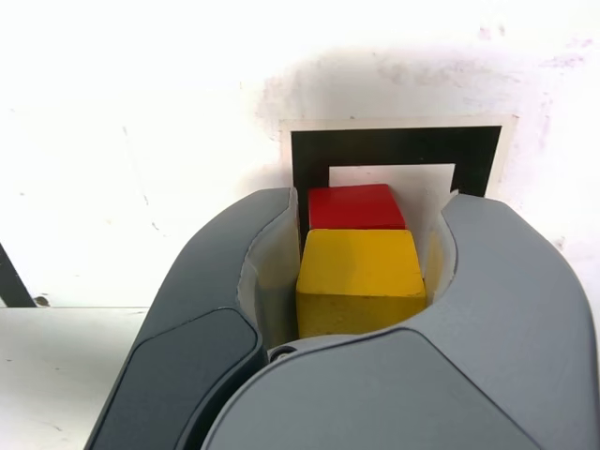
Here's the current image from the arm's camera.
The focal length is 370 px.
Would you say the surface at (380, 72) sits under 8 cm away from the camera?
no
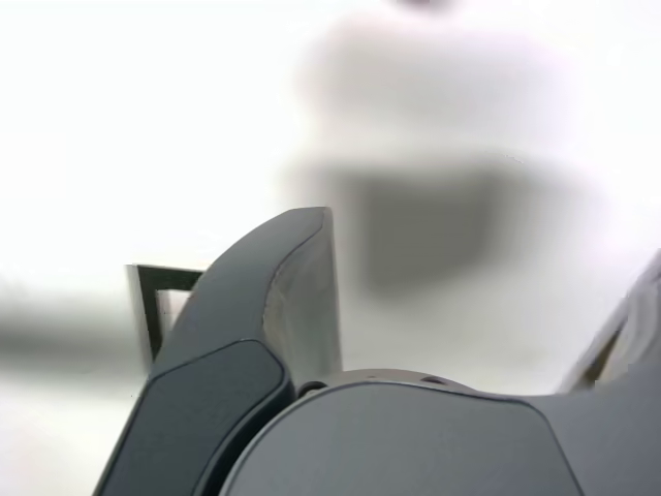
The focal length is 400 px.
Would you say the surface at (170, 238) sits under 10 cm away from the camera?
no
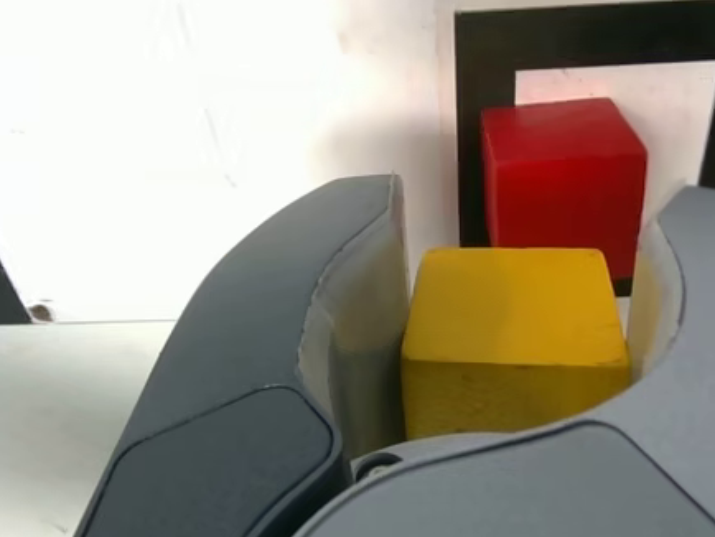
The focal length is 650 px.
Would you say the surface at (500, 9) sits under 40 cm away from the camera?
yes
